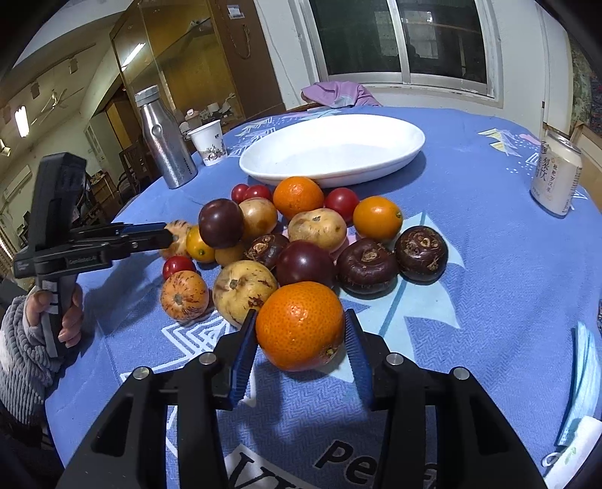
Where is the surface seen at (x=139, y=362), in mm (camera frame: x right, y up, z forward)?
(-136, -88, 144)

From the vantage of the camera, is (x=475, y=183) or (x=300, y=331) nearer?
(x=300, y=331)

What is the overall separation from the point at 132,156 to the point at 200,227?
6.479 ft

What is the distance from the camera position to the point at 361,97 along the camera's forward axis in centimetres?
87.7

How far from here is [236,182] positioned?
1.073 feet

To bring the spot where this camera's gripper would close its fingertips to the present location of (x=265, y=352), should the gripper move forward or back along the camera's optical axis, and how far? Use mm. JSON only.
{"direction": "back", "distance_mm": 21}

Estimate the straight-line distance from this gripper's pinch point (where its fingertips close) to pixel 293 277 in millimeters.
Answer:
26

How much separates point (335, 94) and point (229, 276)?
1.16 metres

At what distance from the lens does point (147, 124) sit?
0.30m

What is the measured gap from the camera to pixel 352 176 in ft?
0.67

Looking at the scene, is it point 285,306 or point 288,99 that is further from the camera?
point 288,99

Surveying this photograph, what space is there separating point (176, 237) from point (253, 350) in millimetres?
161

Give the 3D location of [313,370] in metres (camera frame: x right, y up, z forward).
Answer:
(0.006, -0.066, 0.124)

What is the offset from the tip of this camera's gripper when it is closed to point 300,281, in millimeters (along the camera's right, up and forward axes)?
(-2, 22, 5)

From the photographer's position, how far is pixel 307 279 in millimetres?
135

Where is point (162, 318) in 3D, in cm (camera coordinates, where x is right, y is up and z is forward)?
(-12.6, -5.5, 17.5)

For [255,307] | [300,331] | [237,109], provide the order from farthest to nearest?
[237,109]
[255,307]
[300,331]

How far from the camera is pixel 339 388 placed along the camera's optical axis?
0.369 feet

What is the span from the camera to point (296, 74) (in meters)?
1.14

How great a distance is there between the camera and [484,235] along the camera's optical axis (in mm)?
158

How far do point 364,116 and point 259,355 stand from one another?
39.5 cm

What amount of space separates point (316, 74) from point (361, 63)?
30.2 cm

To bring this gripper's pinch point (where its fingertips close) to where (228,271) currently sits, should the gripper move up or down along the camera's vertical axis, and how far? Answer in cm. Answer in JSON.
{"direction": "up", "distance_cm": 2.7}

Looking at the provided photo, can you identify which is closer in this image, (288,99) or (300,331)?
(300,331)

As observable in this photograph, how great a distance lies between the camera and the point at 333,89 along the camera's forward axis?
92.8 centimetres

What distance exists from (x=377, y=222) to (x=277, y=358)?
112mm

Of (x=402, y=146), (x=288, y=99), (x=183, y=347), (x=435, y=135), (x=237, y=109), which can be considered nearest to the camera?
(x=183, y=347)
